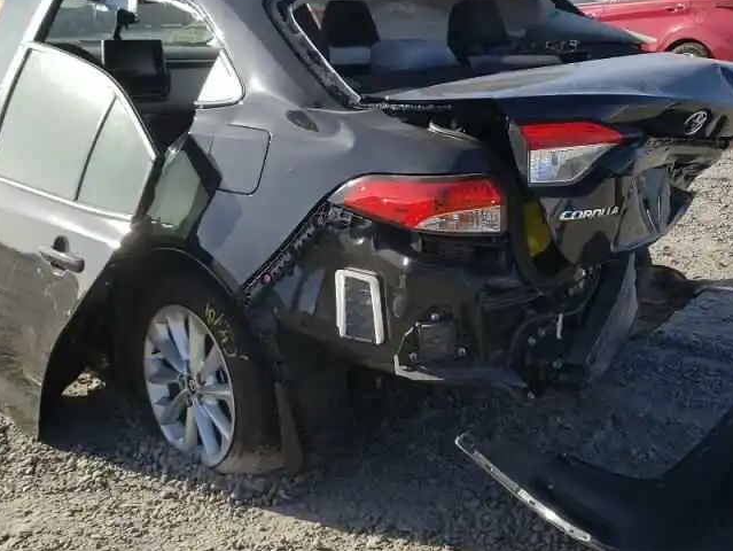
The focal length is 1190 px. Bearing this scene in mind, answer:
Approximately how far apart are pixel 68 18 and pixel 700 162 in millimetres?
2477

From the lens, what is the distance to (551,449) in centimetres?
404

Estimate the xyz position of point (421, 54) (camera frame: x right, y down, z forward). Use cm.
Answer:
(19, -75, 408)

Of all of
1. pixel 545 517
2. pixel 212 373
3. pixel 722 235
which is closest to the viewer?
pixel 545 517

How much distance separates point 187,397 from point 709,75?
6.32 feet

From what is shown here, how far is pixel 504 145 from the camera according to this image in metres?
3.18

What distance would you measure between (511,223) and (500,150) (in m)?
0.19

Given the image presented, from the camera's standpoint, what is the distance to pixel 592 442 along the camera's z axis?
4.06 meters

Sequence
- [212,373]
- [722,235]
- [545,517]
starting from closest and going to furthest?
[545,517] → [212,373] → [722,235]

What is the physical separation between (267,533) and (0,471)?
1052 millimetres

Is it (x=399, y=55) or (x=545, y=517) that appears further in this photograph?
(x=399, y=55)

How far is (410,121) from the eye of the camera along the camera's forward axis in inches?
129

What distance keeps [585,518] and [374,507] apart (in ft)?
2.64

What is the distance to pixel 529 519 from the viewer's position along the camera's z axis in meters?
3.62

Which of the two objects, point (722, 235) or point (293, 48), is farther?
point (722, 235)

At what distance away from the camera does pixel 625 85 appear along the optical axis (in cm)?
329

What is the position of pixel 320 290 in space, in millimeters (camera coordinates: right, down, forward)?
(-128, 44, 3336)

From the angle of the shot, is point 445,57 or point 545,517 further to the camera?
point 445,57

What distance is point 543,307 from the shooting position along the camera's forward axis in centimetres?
338

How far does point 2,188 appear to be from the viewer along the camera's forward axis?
14.2 feet

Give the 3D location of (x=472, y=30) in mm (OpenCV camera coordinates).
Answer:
(393, -911, 4447)

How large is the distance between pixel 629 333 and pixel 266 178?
51.3 inches

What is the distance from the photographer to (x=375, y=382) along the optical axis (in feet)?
12.1
